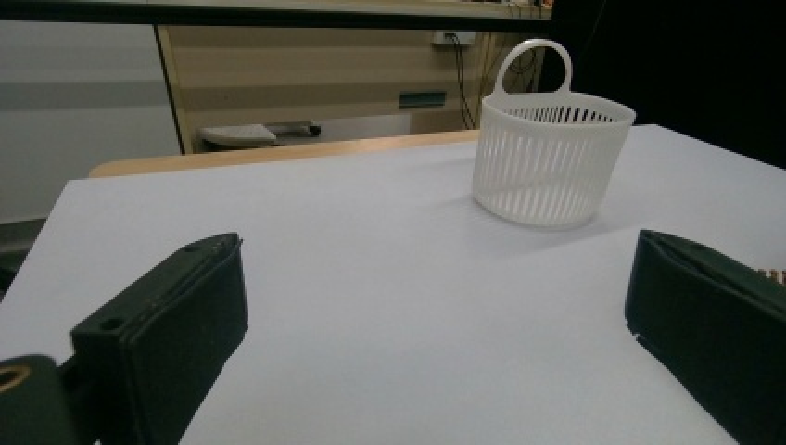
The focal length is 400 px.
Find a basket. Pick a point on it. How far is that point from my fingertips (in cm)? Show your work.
Where the fingertips would meet: pixel (428, 249), depth ≈ 11.4 cm
Basket: pixel (553, 134), depth ≈ 30.2 cm
Forward = object depth − fingertip depth = 30.2 − 11.4 = 18.8 cm
Right of the fingertips ≈ 11.0 cm
Down from the fingertips ≈ -7.4 cm
Straight-line distance = √(forward² + right² + down²) = √(18.8² + 11.0² + (-7.4)²) = 23.0 cm
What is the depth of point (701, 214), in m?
0.398
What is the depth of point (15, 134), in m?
1.153
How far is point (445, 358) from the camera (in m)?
0.223
